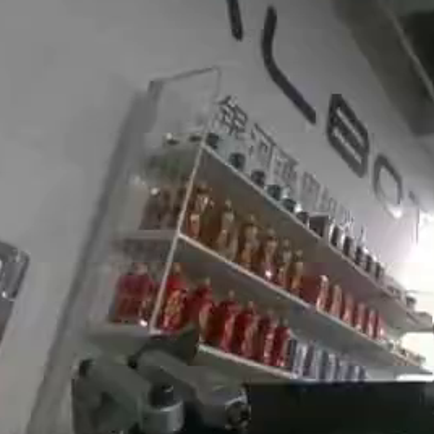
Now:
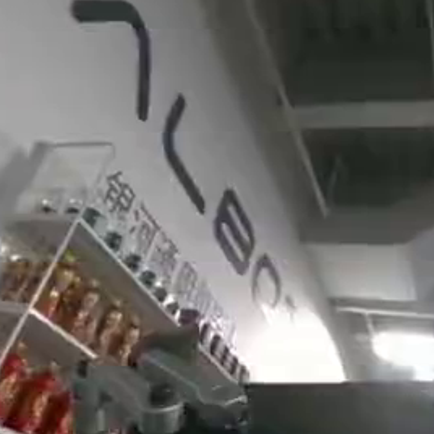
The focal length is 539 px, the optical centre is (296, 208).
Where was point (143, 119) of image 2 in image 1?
[239, 39]
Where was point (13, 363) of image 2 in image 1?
[174, 282]
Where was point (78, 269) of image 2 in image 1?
[211, 192]
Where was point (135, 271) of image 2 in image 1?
[262, 186]
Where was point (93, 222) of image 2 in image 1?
[216, 147]
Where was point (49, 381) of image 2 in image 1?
[207, 294]
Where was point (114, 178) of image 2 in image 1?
[225, 103]
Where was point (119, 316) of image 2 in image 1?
[254, 231]
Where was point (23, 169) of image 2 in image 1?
[144, 109]
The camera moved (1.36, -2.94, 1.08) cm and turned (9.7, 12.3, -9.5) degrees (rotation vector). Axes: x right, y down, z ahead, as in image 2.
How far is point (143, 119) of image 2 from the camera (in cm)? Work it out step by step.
In image 1: (239, 39)
Lens distortion: small
Without the rotation = (239, 39) rotated by (-9.7, -12.3, 9.5) degrees = (144, 114)
Disparity in y = 114 - 119 = -5 px, too small to triangulate
Depth by eye ≈ 277.3 cm
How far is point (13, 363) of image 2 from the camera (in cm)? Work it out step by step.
In image 1: (174, 282)
Lens distortion: small
Without the rotation = (174, 282) rotated by (-9.7, -12.3, 9.5) degrees = (17, 354)
Disparity in y = 354 - 363 = -9 px, too small to triangulate
Depth by eye ≈ 170.5 cm
